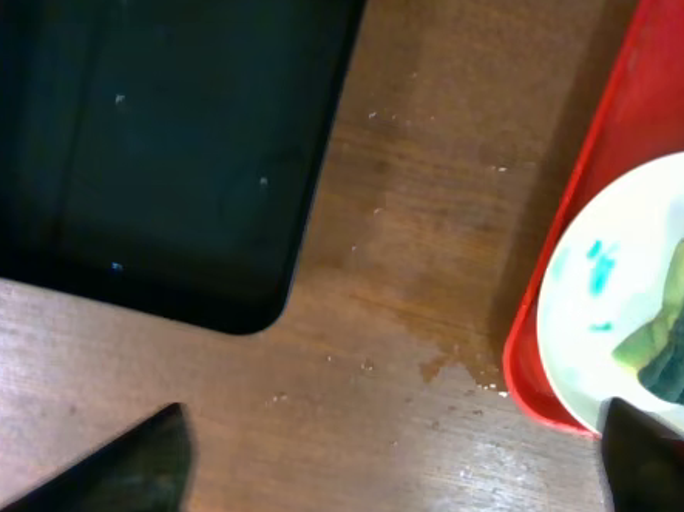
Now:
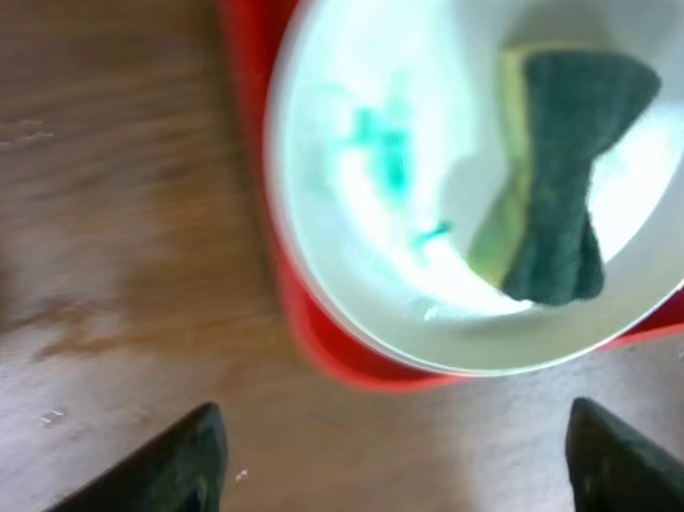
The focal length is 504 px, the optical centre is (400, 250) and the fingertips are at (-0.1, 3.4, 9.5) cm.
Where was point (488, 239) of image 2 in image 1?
[635, 344]
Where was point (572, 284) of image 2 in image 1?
[682, 389]
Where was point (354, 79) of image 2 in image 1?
[603, 223]
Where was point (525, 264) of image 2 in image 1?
[661, 363]
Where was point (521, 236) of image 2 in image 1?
[663, 346]
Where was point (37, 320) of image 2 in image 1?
[361, 273]
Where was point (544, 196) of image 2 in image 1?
out of view
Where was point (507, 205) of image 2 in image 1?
[655, 327]
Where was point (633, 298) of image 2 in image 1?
out of view
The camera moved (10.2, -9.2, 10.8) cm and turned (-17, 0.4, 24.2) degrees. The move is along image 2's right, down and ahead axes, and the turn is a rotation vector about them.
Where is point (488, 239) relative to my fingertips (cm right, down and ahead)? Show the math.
Match in image 1: (635, 344)
Lens distortion: small
With the camera's turn undone = (635, 344) rotated by (17, -0.4, -24.2) degrees = (622, 92)
Parallax in y = 92 - 239 = -147 px
Pixels from centre = 92 - 250 = -158 px
Depth = (focal length · move down - pixels from centre · move ahead) / parallax = (504 · (-9.2) - (-158) · 10.8) / (-147) = (-4636.8 - (-1706.4)) / (-147) = -2930.4 / (-147) = 19.9 cm
Right of the camera = (x - centre x) · depth / focal length = (488 - 400) · 19.9 / 504 = 3.5 cm
Down from the camera = (y - centre y) · depth / focal length = (239 - 250) · 19.9 / 504 = -0.4 cm
From the fingertips = (right, down, depth) - fingertips = (3.5, -0.4, 19.9) - (-0.1, 3.4, 9.5) = (3.6, -3.8, 10.4) cm
Between the fingers? no
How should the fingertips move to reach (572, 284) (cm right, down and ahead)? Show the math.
Match in image 1: (682, 389)
Lens distortion: small
With the camera's turn undone = (682, 389) rotated by (17, -0.4, -24.2) degrees = (678, 115)
Parallax in y = 115 - 284 = -169 px
Pixels from centre = 115 - 250 = -135 px
Depth = (focal length · move down - pixels from centre · move ahead) / parallax = (504 · (-9.2) - (-135) · 10.8) / (-169) = (-4636.8 - (-1458)) / (-169) = -3178.8 / (-169) = 18.8 cm
Right of the camera = (x - centre x) · depth / focal length = (572 - 400) · 18.8 / 504 = 6.4 cm
Down from the camera = (y - centre y) · depth / focal length = (284 - 250) · 18.8 / 504 = 1.3 cm
From the fingertips = (right, down, depth) - fingertips = (6.4, 1.3, 18.8) - (-0.1, 3.4, 9.5) = (6.5, -2.1, 9.3) cm
Between the fingers? no
